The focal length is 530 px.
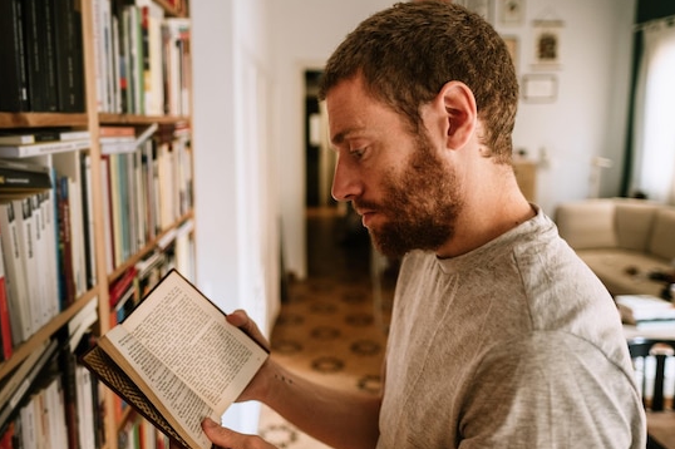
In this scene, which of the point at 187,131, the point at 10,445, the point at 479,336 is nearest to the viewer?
the point at 479,336

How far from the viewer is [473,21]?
77 cm

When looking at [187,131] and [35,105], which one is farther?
[187,131]

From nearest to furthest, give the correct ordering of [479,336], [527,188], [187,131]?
[479,336] → [187,131] → [527,188]

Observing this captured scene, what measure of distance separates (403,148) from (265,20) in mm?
3554

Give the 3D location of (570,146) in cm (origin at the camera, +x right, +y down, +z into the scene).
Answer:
(241, -81, 550)

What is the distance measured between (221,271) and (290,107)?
3.20 m

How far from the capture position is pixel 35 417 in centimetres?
87

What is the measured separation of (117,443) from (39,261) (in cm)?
61

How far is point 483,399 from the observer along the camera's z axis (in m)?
0.62

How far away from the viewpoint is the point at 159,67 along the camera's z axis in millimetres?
1631

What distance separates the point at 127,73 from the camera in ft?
4.44

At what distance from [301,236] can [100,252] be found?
4228 mm

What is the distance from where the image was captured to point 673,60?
4.72m

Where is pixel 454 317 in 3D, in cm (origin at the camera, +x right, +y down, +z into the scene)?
(16, 13, 73)

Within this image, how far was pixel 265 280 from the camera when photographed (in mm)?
3587

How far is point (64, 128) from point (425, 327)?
819 mm

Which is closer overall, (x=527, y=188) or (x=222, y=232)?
(x=222, y=232)

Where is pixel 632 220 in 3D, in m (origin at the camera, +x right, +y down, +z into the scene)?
(2.57, -0.04, 4.64)

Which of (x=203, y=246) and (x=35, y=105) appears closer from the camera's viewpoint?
(x=35, y=105)

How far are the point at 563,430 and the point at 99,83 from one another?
3.65ft

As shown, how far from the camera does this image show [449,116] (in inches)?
28.9

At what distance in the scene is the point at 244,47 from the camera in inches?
97.2
